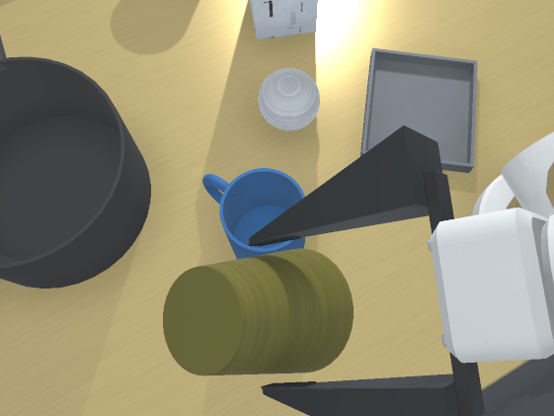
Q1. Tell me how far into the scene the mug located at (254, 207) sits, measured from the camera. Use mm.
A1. 619 mm

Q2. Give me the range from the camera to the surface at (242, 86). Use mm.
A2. 673 mm

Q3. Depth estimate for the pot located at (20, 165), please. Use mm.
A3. 646 mm

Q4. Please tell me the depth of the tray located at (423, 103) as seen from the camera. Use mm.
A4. 658 mm

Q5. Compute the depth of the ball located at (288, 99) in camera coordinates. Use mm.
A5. 596 mm

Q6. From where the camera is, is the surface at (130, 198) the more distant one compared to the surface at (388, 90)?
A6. No

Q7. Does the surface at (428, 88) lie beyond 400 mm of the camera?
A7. Yes

